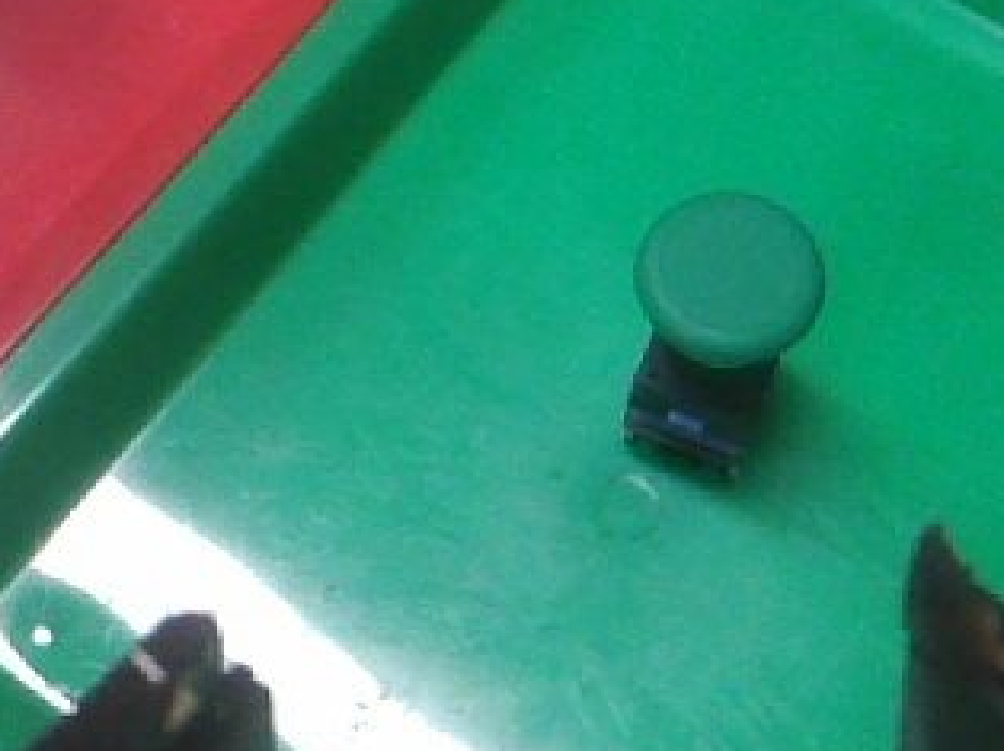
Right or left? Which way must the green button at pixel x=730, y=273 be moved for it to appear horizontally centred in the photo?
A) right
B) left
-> B
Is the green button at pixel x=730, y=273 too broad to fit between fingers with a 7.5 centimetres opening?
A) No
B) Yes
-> A
